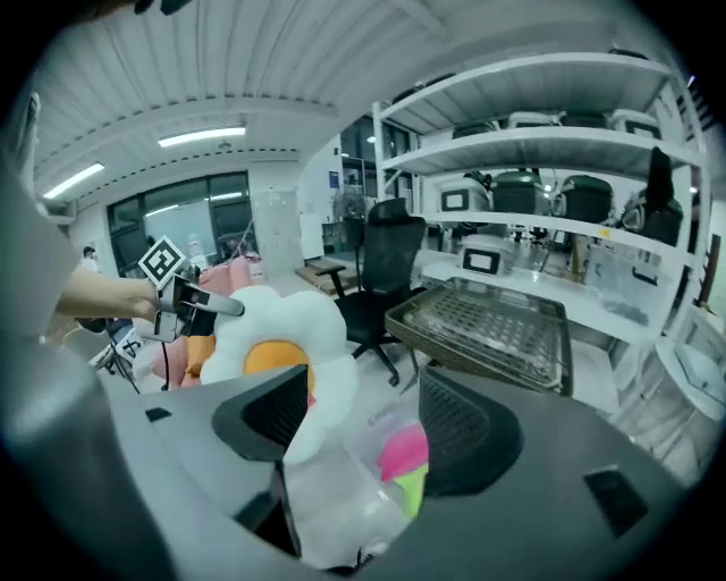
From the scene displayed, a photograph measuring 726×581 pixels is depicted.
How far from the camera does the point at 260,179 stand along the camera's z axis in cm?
305.5

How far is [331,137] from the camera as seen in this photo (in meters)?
2.160

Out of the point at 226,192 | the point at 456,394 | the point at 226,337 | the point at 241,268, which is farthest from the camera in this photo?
the point at 226,192

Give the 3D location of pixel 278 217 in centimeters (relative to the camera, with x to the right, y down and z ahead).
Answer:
(-182.5, -141.1, 324.5)

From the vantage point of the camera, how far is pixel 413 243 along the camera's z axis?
94.2 cm

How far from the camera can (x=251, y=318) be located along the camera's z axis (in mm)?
248

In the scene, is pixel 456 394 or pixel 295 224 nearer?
pixel 456 394

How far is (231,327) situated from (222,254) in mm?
4127

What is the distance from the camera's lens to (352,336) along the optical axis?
0.877 m

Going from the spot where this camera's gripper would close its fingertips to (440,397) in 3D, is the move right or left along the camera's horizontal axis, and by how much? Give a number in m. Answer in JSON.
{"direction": "right", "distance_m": 0.042}

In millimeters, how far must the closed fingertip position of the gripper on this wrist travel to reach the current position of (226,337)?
256

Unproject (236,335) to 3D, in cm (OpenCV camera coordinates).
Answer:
(-20.9, 8.3, 23.4)

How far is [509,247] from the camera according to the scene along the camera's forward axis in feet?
2.534

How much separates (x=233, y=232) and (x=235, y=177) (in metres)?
1.204

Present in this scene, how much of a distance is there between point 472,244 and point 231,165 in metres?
4.216

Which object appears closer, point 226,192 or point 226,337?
point 226,337

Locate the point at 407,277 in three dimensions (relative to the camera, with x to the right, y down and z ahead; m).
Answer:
(0.256, -0.041, 1.007)

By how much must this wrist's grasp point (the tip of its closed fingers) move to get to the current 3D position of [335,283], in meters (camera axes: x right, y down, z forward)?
(-0.200, -0.061, 1.062)

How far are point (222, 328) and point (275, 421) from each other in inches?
10.36

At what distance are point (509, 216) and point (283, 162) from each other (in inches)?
164.03

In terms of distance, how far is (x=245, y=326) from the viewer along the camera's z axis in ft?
0.792

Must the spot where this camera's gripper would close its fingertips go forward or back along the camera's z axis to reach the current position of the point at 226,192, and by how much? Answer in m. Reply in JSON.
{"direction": "forward", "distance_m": 2.710}

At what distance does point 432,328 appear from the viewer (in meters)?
0.506

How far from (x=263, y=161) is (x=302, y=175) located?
0.893 metres

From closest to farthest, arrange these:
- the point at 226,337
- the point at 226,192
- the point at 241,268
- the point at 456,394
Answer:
the point at 456,394 < the point at 226,337 < the point at 241,268 < the point at 226,192

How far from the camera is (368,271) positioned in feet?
4.085
